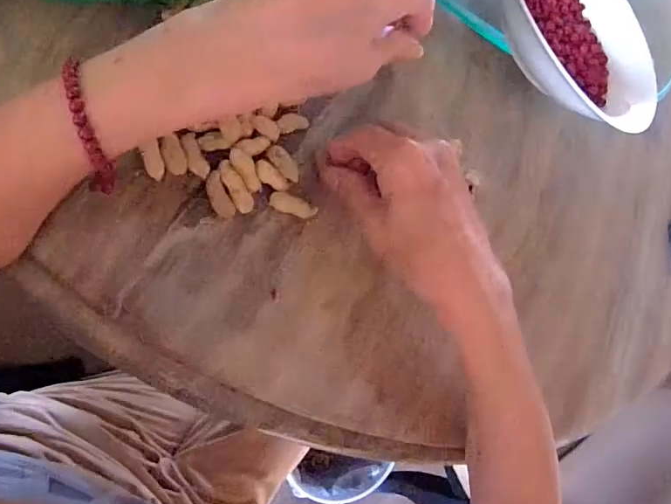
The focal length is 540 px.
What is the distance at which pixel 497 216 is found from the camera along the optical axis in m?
0.410

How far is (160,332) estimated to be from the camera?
0.911 feet

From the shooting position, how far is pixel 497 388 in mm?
294

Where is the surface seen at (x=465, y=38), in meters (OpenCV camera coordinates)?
(0.117, -0.181, 0.430)

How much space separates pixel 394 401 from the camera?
0.342 m

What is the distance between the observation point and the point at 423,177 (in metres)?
0.273

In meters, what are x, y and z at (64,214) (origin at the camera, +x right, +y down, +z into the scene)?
(-0.145, -0.019, 0.262)

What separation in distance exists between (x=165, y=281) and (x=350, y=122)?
16.1cm

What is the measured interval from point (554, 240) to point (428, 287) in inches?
8.48

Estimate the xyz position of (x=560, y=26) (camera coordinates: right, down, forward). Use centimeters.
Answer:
(20.1, -18.6, 40.5)

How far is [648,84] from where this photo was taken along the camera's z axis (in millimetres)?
417

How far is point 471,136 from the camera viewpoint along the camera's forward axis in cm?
41.2

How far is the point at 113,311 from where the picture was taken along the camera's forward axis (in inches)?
10.54

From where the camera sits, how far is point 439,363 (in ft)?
1.170
